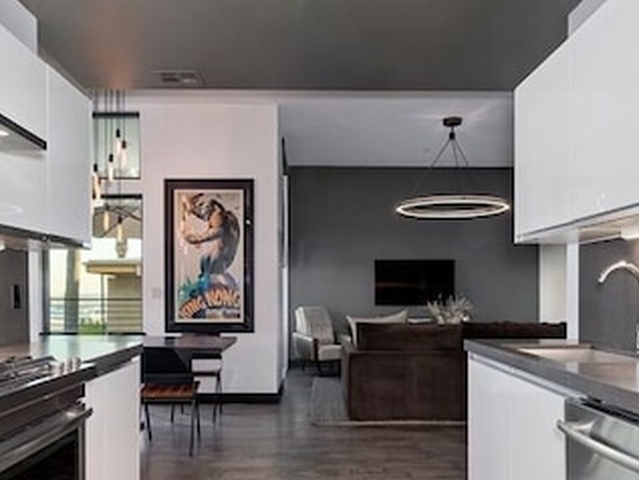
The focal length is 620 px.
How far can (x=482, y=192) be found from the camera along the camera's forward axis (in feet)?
32.3

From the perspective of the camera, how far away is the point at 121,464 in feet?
8.50

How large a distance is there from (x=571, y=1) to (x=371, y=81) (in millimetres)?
1509

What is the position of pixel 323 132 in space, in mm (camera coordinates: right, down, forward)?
(50, -1314, 7828)

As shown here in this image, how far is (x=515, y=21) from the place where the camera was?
3.58 metres

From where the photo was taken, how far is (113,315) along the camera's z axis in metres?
7.95

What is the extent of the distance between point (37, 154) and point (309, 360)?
6653 millimetres

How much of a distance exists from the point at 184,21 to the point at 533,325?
3628 mm

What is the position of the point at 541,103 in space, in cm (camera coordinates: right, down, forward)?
(92, -55, 262)

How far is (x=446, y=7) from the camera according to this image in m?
3.36

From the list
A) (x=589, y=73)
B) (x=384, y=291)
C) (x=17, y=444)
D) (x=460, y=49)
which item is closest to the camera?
(x=17, y=444)

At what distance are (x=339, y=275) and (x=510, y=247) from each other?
2.83 metres

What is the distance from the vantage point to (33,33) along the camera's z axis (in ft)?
11.6

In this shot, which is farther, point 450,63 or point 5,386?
point 450,63

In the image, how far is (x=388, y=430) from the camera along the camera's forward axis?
16.1 feet

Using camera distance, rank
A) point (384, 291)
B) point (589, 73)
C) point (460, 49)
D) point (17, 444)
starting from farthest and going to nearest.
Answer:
point (384, 291)
point (460, 49)
point (589, 73)
point (17, 444)

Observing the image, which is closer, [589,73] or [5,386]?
[5,386]

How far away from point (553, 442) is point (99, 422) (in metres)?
1.62

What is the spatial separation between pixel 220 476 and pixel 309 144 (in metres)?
5.52

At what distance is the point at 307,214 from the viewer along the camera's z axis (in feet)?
32.1

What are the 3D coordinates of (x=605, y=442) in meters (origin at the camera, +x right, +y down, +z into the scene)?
(0.70, 0.50, 1.48)

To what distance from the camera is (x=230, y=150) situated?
21.2 feet

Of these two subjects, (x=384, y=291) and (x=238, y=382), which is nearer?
(x=238, y=382)
